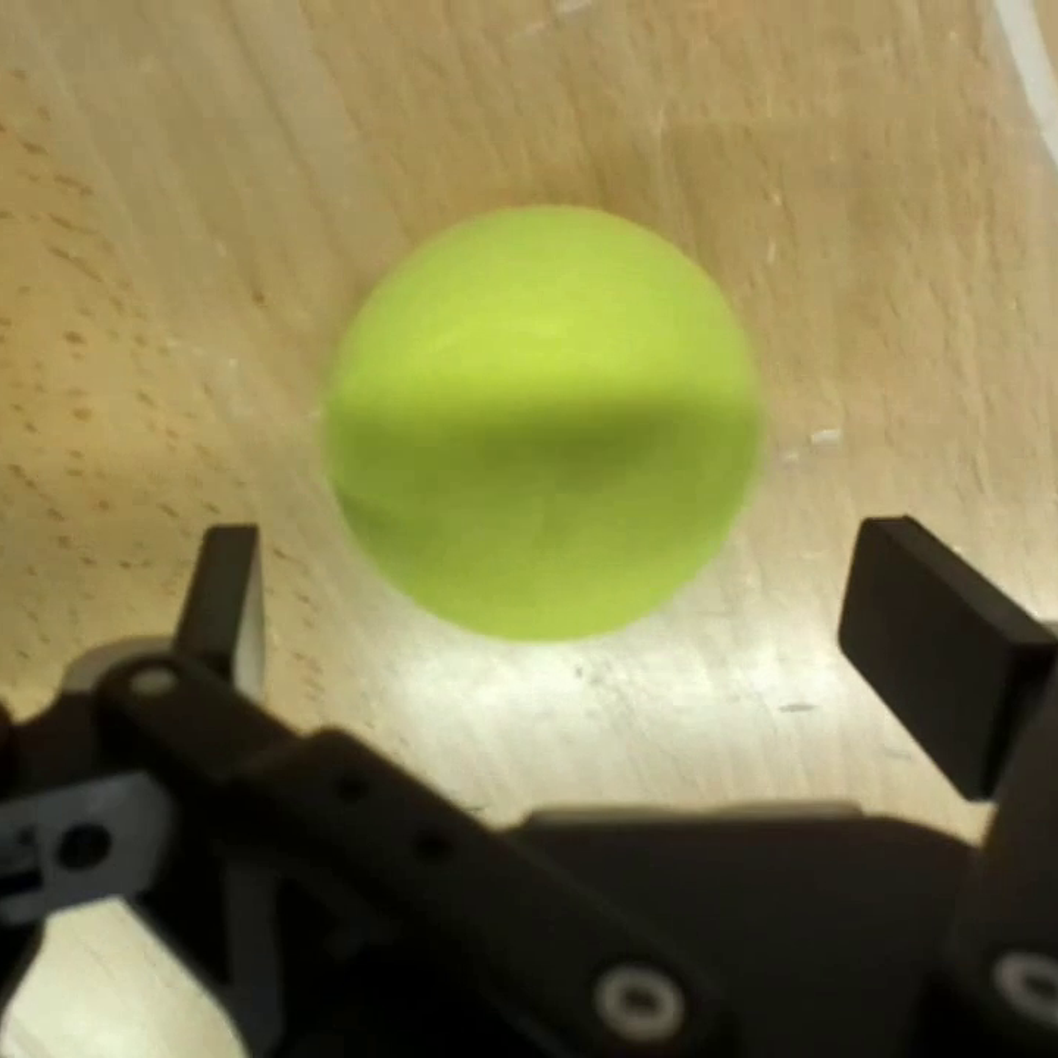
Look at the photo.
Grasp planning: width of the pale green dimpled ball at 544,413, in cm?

Somewhere near 5.8 cm.

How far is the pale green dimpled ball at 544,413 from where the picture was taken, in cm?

Depth: 13.1 cm.

